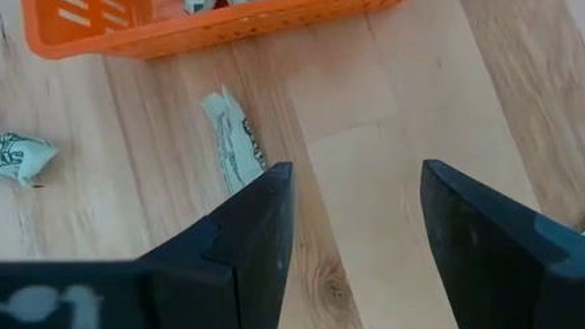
Suppose the orange bin near (91, 40) gets nudged to the right in the picture; would it end up more centred?
=> Yes.
To get the orange bin near (91, 40) centred in the shot as soon as possible, should the camera turn left or right?
=> Left.
